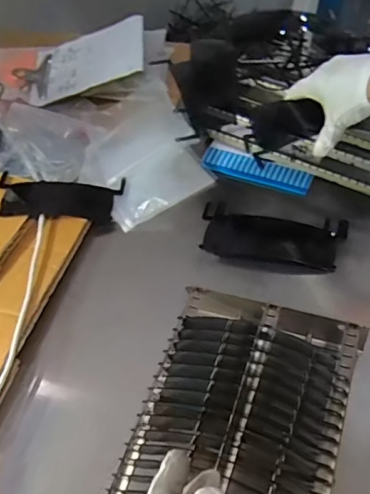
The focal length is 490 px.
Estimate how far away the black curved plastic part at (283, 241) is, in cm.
65.8
